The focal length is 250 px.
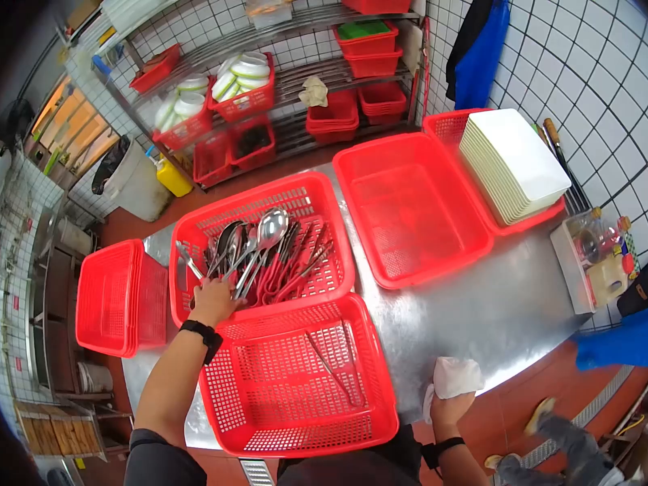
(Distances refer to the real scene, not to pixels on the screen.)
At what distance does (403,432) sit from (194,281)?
79.4 cm

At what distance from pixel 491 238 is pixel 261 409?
2.404 ft

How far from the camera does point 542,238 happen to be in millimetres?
546

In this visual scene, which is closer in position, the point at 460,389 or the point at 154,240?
the point at 460,389

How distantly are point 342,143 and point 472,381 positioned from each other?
1.899 metres

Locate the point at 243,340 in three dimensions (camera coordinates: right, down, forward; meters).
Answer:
(-0.225, 0.263, 0.621)

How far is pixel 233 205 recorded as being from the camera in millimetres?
622

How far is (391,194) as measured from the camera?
70.7 cm

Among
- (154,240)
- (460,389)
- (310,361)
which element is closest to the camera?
(460,389)

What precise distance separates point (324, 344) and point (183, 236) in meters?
0.508

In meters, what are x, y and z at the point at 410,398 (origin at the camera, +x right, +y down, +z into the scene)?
(0.209, 0.388, 0.504)

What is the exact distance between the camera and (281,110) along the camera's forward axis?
182.0 cm

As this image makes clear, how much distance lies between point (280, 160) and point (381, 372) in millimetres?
1758

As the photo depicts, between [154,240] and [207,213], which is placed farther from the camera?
[154,240]

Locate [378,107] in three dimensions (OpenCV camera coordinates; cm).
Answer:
(39.2, -102.7, 164.6)

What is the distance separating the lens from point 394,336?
1.843 ft

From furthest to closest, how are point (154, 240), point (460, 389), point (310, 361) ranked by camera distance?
1. point (154, 240)
2. point (310, 361)
3. point (460, 389)

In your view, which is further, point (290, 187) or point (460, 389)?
point (290, 187)

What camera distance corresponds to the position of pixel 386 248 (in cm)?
64.8

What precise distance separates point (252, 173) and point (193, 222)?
139.3 cm

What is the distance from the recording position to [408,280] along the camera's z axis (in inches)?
19.85

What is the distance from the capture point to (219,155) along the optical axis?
2019 millimetres

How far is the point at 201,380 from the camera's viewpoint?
477 mm
